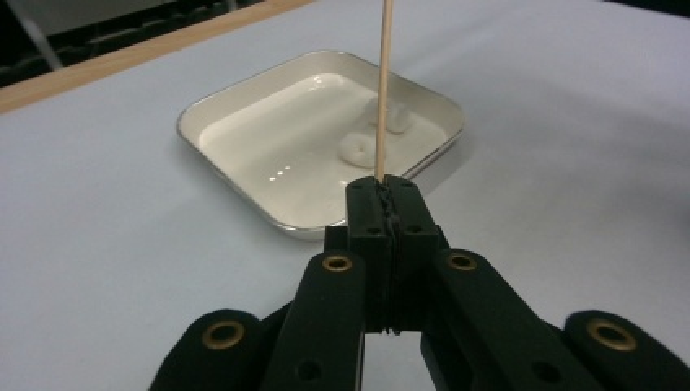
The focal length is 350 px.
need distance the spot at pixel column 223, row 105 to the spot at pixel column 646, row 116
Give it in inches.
12.2 inches
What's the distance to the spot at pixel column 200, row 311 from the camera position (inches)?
6.4 inches
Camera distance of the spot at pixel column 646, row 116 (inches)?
10.1 inches
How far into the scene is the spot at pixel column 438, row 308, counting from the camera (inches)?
2.8 inches
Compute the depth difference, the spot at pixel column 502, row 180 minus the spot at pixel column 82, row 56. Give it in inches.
-53.2 inches
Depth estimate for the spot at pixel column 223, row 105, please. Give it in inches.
10.1 inches
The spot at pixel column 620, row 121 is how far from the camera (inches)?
10.0 inches
